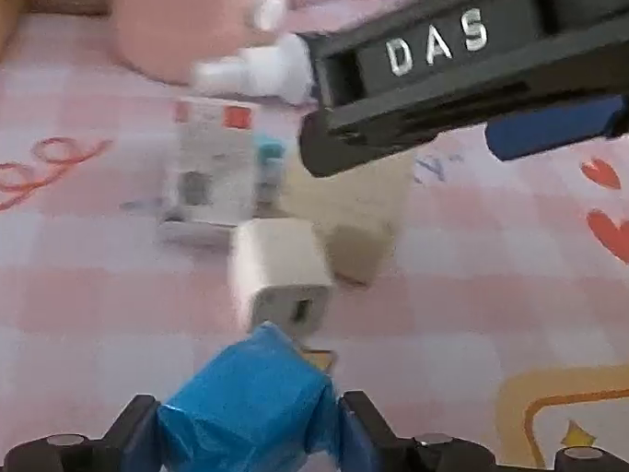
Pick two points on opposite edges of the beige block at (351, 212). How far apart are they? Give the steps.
Actual span ~ 4.1 cm
Opposite edges: (280, 198), (400, 223)
Span in the image = sqrt((400 - 280)**2 + (223 - 198)**2) = 123 px
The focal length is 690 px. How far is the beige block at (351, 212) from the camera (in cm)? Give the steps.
Distance = focal length * actual span / span in the image = 690 * 4.1 / 123 = 23.0 cm
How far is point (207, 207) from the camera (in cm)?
23.2
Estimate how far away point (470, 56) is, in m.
0.105
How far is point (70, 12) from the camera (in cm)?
34.6
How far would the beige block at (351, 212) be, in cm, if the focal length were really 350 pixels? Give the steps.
Distance = focal length * actual span / span in the image = 350 * 4.1 / 123 = 11.7 cm
